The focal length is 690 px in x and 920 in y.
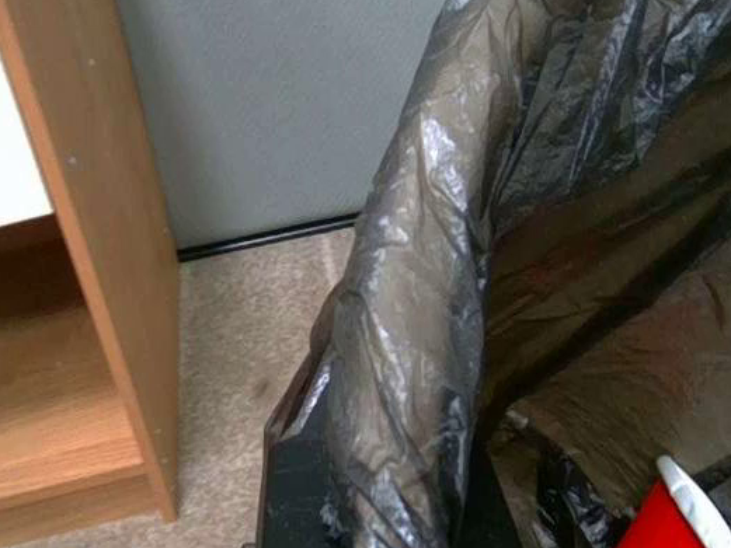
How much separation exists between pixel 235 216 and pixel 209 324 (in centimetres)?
11.7

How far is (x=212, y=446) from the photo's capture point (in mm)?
677

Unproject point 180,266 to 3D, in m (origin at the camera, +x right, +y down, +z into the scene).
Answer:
(-0.231, -0.006, 0.844)

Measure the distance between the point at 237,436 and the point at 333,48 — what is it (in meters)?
0.330

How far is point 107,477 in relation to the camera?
0.587 metres

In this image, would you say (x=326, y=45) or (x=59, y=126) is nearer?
(x=59, y=126)

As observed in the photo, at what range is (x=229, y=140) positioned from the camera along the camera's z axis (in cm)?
79.8

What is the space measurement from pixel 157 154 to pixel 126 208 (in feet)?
0.606

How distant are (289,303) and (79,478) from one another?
11.52 inches

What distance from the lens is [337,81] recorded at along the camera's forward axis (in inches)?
30.97

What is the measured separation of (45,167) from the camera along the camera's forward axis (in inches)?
17.23

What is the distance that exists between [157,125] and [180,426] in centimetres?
25.9

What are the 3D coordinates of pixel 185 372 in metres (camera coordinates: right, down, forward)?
(-0.198, 0.082, 0.741)

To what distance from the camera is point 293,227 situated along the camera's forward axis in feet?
2.862

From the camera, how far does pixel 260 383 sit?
72.5 centimetres

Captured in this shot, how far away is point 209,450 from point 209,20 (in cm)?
33.4

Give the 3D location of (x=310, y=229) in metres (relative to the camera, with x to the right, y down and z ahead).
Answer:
(-0.070, -0.040, 0.874)

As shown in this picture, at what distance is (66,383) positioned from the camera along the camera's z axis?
652mm

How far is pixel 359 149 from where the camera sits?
83.2 centimetres
